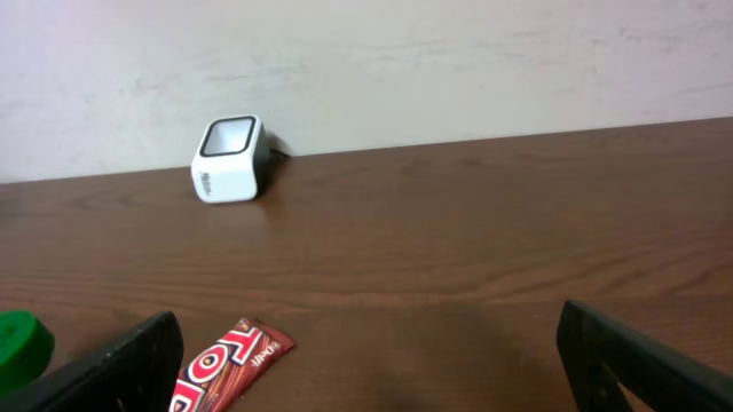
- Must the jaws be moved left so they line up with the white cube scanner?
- yes
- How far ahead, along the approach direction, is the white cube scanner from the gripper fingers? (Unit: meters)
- about 0.385 meters
